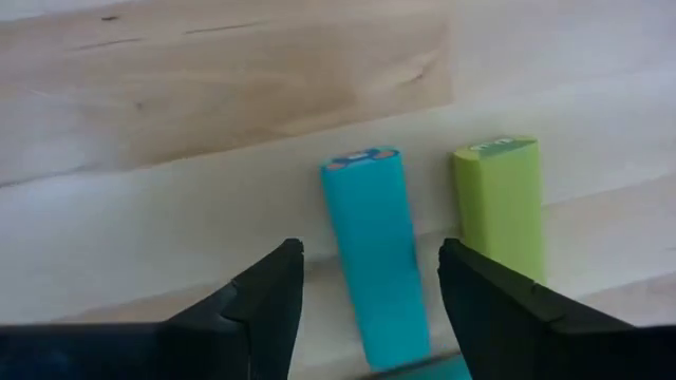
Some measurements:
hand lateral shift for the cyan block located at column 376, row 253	right: 1 mm
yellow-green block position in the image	column 502, row 206
